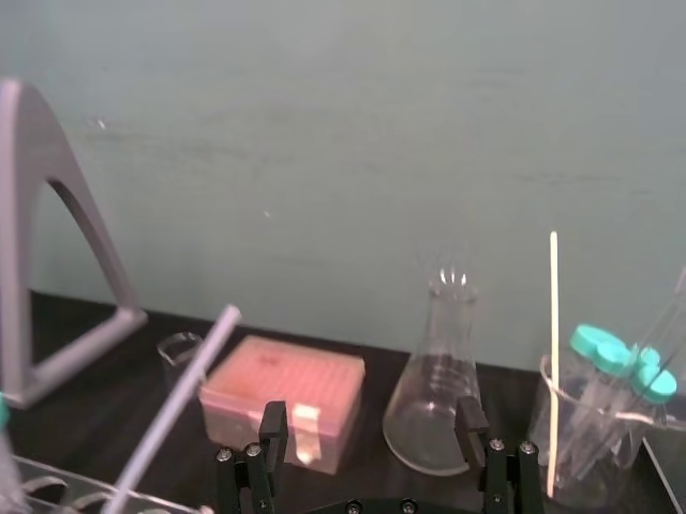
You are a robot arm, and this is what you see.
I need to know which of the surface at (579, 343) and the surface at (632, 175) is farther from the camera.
the surface at (632, 175)
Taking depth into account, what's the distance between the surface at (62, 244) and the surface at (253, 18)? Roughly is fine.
~62 cm
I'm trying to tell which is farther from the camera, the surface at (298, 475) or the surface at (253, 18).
the surface at (253, 18)
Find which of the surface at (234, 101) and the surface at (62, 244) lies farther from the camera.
the surface at (62, 244)
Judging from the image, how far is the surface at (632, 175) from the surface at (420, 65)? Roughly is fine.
~34 cm
